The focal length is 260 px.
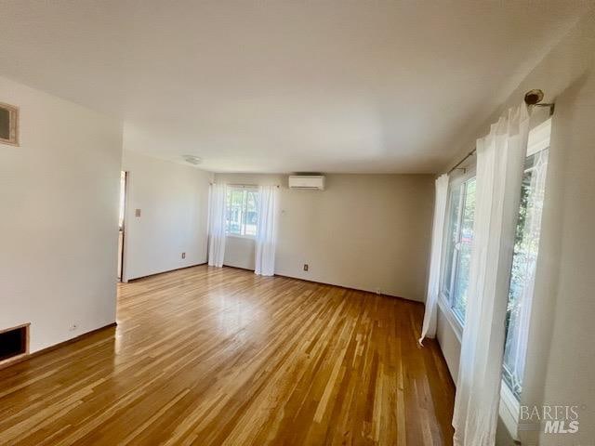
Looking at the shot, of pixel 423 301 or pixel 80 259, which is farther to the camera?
pixel 423 301

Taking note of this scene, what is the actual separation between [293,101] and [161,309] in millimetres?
3108

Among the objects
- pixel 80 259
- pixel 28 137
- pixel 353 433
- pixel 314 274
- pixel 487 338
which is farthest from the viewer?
pixel 314 274

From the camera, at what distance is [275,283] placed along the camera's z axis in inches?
200

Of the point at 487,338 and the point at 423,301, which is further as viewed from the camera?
the point at 423,301

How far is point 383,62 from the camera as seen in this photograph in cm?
136

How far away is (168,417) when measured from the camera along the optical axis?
168 cm

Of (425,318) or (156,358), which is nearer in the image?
(156,358)

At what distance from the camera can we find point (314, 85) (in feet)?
5.37

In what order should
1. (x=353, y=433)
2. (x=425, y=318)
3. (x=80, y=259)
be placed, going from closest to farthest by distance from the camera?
(x=353, y=433), (x=80, y=259), (x=425, y=318)

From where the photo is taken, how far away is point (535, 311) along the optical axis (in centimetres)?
113

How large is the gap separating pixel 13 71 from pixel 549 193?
3.26 metres

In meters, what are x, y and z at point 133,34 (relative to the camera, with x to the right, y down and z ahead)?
(-0.81, -0.93, 1.26)

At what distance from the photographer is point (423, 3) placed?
96 centimetres

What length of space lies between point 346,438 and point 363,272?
3.46 m

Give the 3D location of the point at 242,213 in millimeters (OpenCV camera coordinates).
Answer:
(-1308, -231, 6055)

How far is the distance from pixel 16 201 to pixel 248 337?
2361 mm

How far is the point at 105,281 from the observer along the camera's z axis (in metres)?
2.74

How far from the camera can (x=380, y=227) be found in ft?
15.7

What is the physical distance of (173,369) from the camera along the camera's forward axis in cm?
220

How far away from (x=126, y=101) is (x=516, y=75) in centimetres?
273

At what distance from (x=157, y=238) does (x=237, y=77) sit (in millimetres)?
4245

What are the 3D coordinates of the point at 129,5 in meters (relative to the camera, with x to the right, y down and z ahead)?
(-0.70, -0.91, 1.07)
